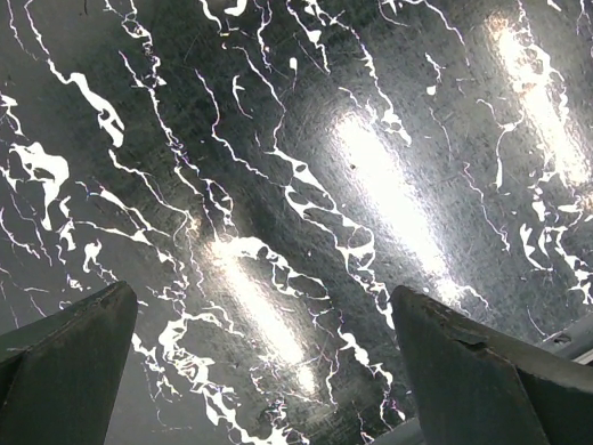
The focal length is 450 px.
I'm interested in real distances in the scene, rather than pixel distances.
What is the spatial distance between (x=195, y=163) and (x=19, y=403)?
0.732 feet

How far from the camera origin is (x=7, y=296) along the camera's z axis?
290 mm

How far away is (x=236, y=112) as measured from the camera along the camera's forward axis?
0.937 feet

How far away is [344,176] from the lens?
29.7 cm

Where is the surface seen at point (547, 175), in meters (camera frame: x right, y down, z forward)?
(0.169, -0.032, 0.308)

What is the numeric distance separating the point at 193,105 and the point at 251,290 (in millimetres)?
128

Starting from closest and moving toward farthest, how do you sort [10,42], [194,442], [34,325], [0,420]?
[0,420]
[34,325]
[10,42]
[194,442]

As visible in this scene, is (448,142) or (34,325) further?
(448,142)

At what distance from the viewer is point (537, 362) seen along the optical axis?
0.085m

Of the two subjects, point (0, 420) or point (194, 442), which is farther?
point (194, 442)

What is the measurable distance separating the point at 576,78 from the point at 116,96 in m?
0.296

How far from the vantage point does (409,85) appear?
11.49 inches

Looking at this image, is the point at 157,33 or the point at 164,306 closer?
the point at 157,33

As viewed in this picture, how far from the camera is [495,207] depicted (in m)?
0.308

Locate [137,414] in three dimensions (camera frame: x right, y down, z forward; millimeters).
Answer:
(-115, 140, 311)

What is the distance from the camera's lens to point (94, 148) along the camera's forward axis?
0.924ft

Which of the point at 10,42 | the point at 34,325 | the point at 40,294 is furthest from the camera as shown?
the point at 40,294

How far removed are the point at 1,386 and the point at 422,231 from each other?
10.71 inches

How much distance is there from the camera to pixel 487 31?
29.1 centimetres

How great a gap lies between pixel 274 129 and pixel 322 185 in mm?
48

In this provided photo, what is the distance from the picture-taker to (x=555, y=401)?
0.067 metres

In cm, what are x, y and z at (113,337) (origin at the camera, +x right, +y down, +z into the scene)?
(-5.3, 3.3, 12.4)

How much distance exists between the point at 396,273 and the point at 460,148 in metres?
0.093
